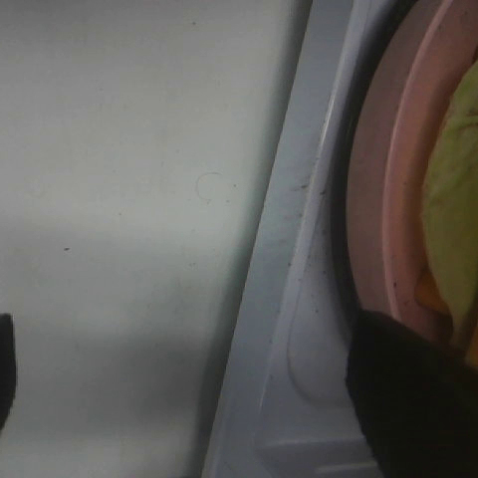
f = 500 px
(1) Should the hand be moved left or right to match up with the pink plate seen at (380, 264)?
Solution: Right.
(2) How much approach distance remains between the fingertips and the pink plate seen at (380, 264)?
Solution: 0.060 m.
